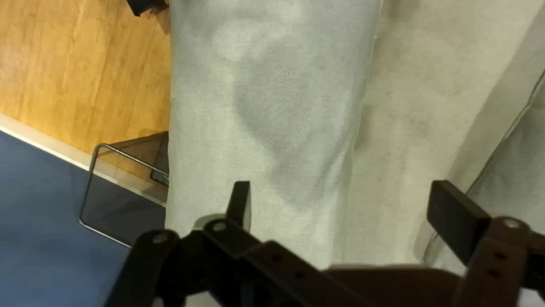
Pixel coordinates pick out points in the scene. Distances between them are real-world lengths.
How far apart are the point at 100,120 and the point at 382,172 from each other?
1.068 meters

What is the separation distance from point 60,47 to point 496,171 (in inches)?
54.58

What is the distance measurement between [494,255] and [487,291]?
0.020 metres

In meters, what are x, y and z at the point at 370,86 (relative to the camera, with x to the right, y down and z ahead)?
(0.188, -0.129, 0.632)

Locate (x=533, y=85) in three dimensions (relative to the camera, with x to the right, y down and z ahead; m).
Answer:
(0.498, -0.129, 0.625)

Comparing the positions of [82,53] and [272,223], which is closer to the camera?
[272,223]

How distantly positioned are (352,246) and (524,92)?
455mm

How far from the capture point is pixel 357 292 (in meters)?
0.086

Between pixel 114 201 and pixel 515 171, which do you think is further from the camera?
pixel 114 201

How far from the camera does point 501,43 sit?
0.610 metres

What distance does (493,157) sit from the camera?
64.2 centimetres

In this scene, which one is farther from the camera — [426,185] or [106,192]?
[106,192]

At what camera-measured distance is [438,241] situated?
0.669 m

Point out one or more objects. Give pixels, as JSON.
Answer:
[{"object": "dark wire-rimmed bin", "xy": [122, 195]}]

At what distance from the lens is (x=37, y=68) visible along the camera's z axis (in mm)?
1243

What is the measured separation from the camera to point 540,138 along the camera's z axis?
1.869ft

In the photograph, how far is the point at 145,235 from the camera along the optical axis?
4.28 inches

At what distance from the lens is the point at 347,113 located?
0.460 m
